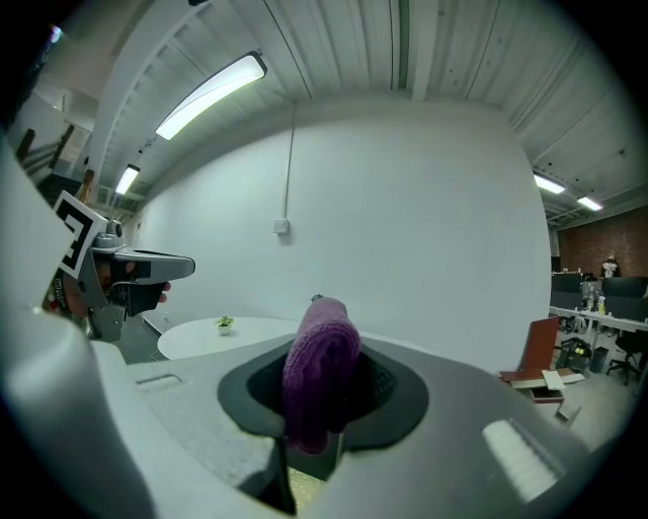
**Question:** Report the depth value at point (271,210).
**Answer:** 957 millimetres

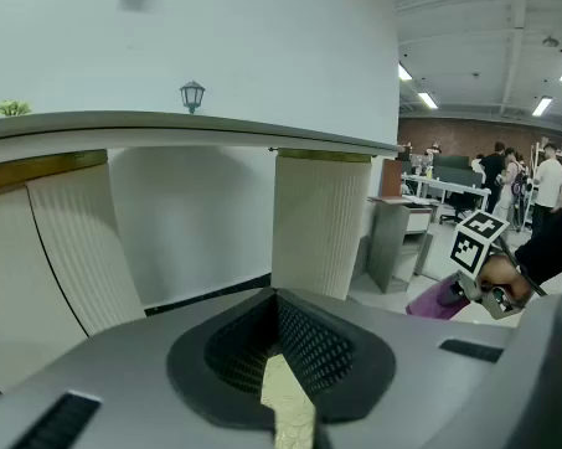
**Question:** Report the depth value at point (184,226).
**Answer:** 659 millimetres

